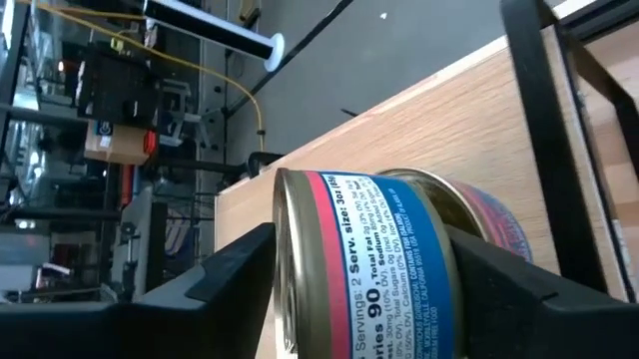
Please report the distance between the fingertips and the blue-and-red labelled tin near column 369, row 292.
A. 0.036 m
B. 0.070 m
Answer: A.
